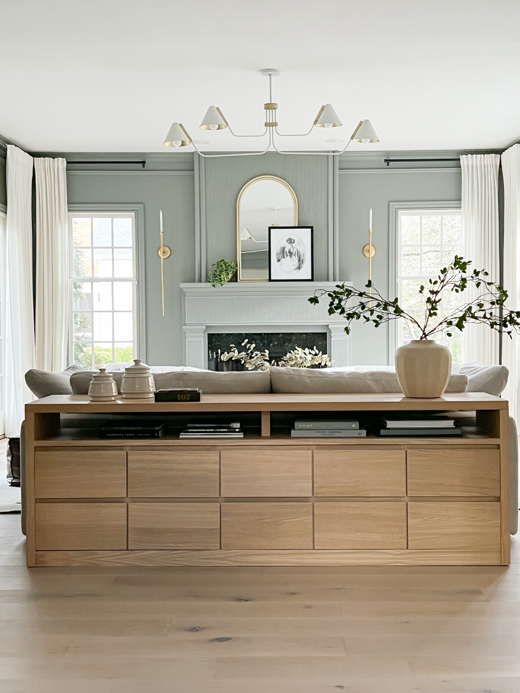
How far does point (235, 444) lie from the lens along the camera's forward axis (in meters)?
2.67

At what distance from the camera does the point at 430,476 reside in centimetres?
263

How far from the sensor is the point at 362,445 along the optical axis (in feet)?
8.71

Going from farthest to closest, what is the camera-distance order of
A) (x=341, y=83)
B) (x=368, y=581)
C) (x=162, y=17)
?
(x=341, y=83) → (x=162, y=17) → (x=368, y=581)

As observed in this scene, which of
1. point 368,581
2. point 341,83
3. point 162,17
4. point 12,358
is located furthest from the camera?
point 12,358

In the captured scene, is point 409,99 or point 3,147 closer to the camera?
point 409,99

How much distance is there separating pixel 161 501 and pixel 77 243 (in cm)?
466

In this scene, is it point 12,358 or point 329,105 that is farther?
point 12,358

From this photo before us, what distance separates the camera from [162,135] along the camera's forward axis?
595cm

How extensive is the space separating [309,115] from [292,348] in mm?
2285

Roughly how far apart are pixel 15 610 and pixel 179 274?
4.73 metres

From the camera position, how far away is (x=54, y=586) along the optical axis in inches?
97.2

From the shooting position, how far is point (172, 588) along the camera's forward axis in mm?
2427

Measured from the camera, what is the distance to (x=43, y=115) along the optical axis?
17.4 ft

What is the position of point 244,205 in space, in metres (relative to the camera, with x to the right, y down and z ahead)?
(-0.16, -1.42, 6.58)

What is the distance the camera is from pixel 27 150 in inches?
252

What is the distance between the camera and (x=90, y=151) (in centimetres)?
649

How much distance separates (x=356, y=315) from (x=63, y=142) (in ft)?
14.4

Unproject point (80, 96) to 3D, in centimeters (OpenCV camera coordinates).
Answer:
(-133, -186, 487)

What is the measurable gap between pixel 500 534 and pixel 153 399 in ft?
4.97

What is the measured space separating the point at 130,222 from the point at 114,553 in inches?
182

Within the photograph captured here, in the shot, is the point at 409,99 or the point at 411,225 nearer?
the point at 409,99

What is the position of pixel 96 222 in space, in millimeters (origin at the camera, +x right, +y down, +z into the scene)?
(-1682, -1278, 6726)
